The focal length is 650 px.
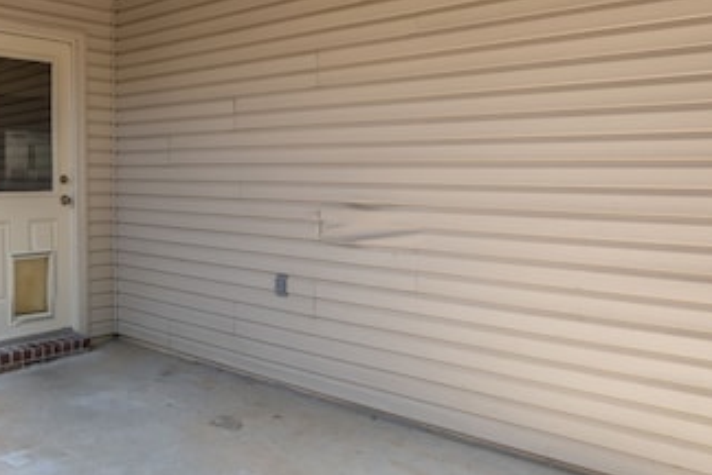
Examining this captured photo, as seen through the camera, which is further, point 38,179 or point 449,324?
point 38,179

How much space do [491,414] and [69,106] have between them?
3.32 meters

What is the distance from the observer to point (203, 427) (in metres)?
3.28

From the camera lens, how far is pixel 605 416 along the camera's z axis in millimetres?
2926

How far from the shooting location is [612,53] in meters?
2.78

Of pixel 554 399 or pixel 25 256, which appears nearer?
pixel 554 399

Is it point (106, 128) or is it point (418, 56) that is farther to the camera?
point (106, 128)

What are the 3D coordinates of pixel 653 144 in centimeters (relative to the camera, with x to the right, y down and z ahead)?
(113, -38, 274)

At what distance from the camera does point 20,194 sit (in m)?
4.11

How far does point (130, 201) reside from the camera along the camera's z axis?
4566 millimetres

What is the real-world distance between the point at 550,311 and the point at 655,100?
953 millimetres

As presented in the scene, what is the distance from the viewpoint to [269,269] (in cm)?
391

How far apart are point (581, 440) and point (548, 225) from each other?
895 millimetres

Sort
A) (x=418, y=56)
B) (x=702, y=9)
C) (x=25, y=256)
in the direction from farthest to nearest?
1. (x=25, y=256)
2. (x=418, y=56)
3. (x=702, y=9)

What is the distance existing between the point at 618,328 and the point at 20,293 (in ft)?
11.7

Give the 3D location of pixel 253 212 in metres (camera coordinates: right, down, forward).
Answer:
(-0.63, -0.16, 3.93)

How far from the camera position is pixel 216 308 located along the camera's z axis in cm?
418

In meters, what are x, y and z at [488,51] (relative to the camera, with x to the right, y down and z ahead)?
(0.59, -0.86, 3.05)

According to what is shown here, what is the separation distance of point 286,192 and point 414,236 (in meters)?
0.85

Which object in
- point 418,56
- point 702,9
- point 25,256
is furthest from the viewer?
point 25,256

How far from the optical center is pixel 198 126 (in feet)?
13.6

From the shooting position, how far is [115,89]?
14.9ft

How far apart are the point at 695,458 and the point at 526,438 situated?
2.04ft
